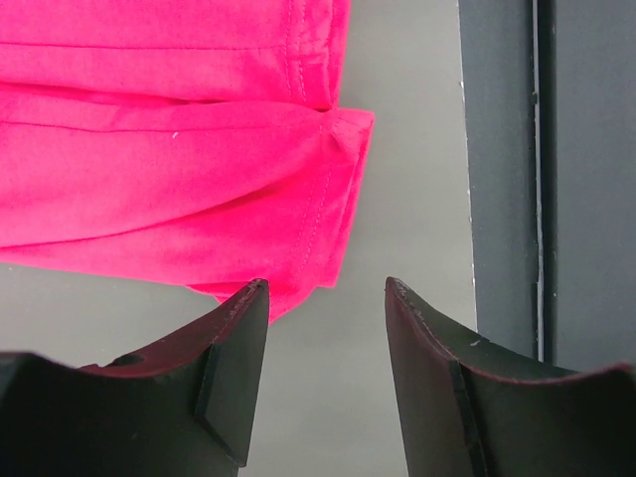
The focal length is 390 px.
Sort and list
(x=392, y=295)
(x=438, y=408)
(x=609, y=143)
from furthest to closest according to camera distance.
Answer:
(x=609, y=143), (x=392, y=295), (x=438, y=408)

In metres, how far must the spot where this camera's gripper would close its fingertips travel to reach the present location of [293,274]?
0.053

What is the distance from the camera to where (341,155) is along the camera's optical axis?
18.2cm

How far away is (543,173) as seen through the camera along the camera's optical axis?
0.194 metres

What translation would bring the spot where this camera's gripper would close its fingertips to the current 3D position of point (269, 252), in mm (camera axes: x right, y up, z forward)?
(-28, 12, 51)

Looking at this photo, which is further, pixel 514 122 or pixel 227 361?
pixel 514 122

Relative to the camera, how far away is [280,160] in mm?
179

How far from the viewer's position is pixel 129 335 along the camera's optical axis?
235 millimetres

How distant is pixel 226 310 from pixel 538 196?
169 mm

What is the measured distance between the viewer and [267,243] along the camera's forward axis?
200 mm

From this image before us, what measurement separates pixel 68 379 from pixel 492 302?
209 mm

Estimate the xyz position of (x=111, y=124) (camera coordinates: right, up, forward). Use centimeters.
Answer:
(-10.9, 5.9, 19.8)

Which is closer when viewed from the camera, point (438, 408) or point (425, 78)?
point (438, 408)

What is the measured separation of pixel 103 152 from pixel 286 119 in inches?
3.98

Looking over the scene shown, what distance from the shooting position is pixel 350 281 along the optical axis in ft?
0.702

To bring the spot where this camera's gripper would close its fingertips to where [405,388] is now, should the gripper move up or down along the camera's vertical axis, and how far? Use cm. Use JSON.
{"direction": "down", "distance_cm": 2.3}

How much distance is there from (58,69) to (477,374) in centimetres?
23.0

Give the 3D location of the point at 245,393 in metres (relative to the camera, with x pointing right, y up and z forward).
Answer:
(-0.022, -0.044, 0.110)

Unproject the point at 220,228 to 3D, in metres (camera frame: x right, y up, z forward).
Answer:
(-0.053, 0.006, 0.200)

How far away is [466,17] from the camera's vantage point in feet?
0.595

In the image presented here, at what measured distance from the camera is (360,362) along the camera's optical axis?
0.738ft

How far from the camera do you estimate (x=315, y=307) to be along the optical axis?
0.219 meters

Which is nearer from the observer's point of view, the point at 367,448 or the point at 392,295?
the point at 392,295

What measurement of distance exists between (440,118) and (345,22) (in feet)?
0.210

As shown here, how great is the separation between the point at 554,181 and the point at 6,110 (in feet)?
0.914

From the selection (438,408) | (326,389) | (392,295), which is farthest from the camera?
(326,389)

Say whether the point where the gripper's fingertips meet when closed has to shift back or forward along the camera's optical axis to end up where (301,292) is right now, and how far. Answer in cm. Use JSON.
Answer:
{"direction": "forward", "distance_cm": 5.1}
